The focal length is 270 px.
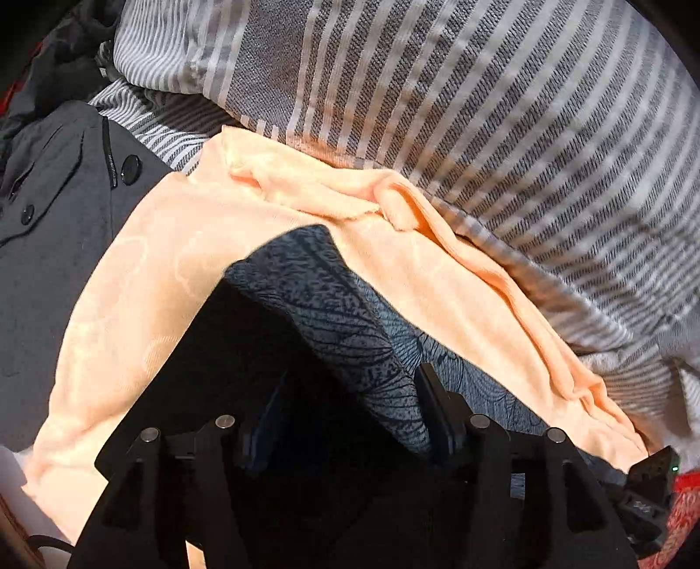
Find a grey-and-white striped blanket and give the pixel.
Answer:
[503, 131]

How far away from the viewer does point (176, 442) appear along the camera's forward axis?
58mm

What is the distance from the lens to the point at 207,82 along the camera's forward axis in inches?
6.23

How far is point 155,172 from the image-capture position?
20.2 centimetres

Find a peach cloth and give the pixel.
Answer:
(184, 263)

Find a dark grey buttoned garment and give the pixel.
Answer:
(57, 210)

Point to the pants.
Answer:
(337, 315)

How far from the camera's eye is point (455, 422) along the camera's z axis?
0.242 feet

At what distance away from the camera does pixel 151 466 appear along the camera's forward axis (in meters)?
0.04

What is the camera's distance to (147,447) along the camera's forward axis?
4.9 centimetres

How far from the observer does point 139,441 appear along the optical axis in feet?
0.17
